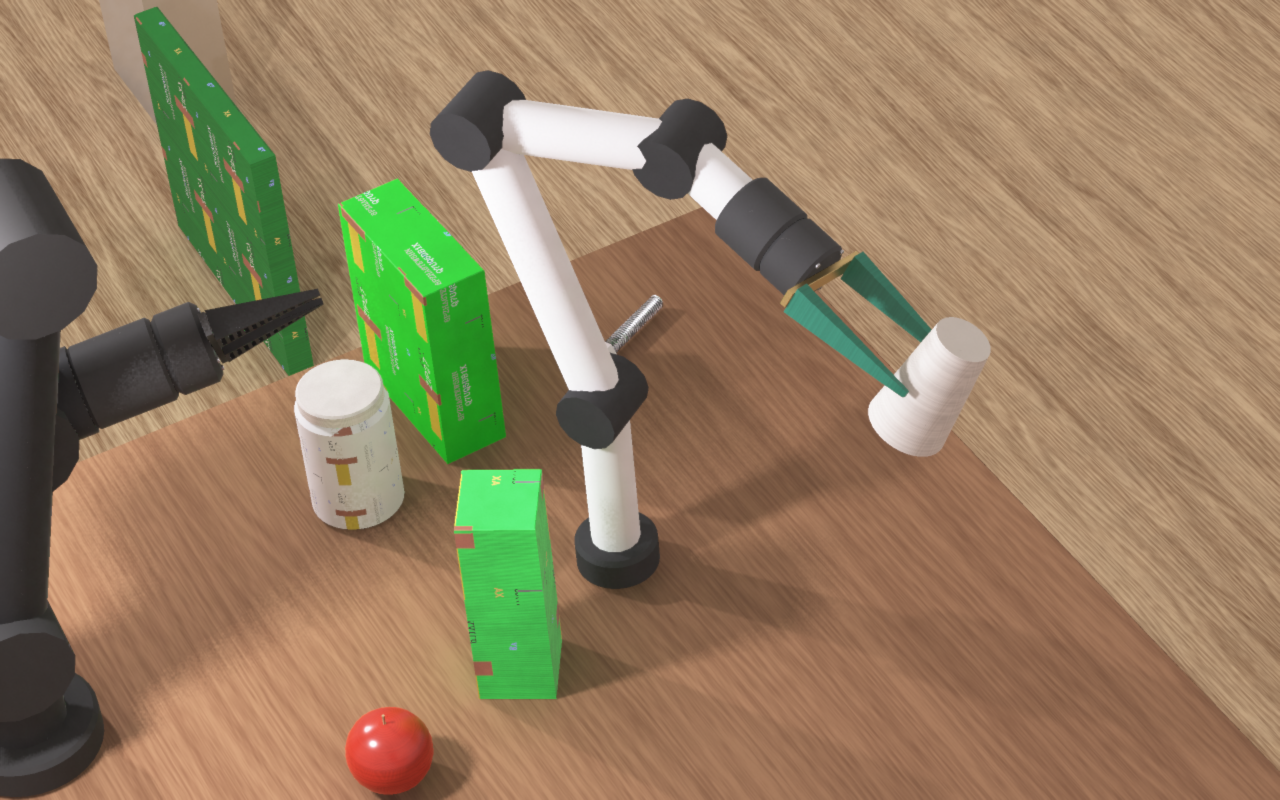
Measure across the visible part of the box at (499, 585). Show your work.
Physical size ≈ 8.1 cm
Opposite edges: (463, 590), (554, 579)
Size in the image = √((554 - 463)² + (590 - 579)²) = 92 px
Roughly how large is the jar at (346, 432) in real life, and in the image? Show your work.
Physical size ≈ 16.0 cm
Opposite edges: (334, 360), (362, 528)
Size in the image = √((362 - 334)² + (528 - 360)²) = 170 px
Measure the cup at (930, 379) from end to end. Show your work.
Physical size ≈ 11.7 cm
Opposite edges: (894, 447), (962, 320)
Size in the image = √((962 - 894)² + (447 - 320)²) = 144 px
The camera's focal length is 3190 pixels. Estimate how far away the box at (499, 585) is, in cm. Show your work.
Distance = focal length × physical size / size in the image = 3190 × 8.1 / 92 = 280.9 cm
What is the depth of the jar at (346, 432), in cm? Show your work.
Distance = focal length × physical size / size in the image = 3190 × 16.0 / 170 = 300.2 cm
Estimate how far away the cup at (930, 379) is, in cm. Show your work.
Distance = focal length × physical size / size in the image = 3190 × 11.7 / 144 = 259.2 cm
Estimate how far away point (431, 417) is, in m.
2.998
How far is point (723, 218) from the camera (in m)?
2.584
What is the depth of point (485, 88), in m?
2.603
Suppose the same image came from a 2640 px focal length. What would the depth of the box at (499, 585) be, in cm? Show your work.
Distance = focal length × physical size / size in the image = 2640 × 8.1 / 92 = 232.4 cm
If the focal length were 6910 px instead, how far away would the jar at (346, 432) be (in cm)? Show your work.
Distance = focal length × physical size / size in the image = 6910 × 16.0 / 170 = 650.4 cm
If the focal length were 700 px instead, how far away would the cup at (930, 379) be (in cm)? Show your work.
Distance = focal length × physical size / size in the image = 700 × 11.7 / 144 = 56.9 cm
